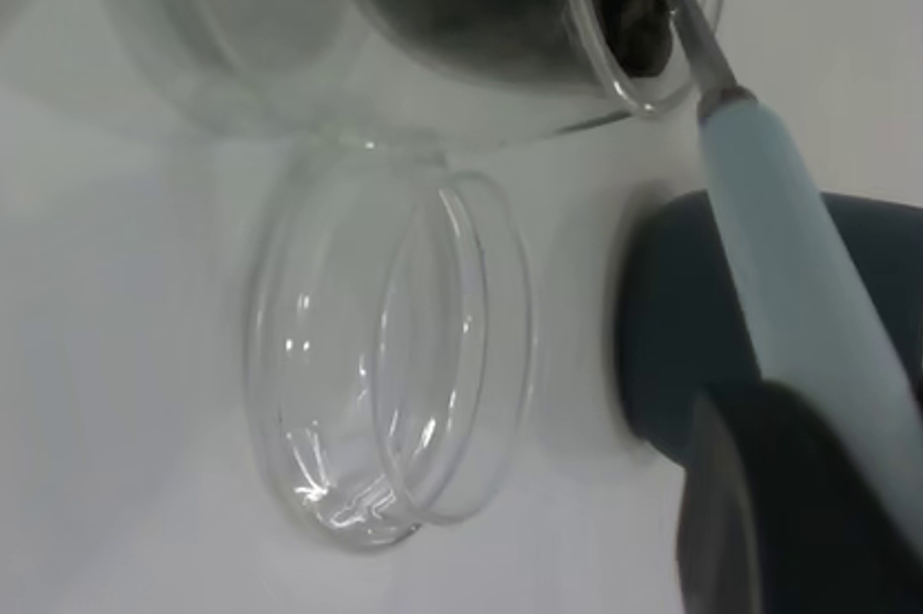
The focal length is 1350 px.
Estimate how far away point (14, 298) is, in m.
0.214
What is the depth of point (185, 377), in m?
0.250
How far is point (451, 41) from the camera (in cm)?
21.7
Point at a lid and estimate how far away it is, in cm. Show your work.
Location: (389, 364)
Opposite edges: (380, 543), (403, 155)
Size in the image = sqrt((403 - 380)^2 + (543 - 155)^2) = 389 px
True size: about 8.9 cm
Distance from the camera = focal length * true size / size in the image = 1350 * 8.9 / 389 = 30.9 cm
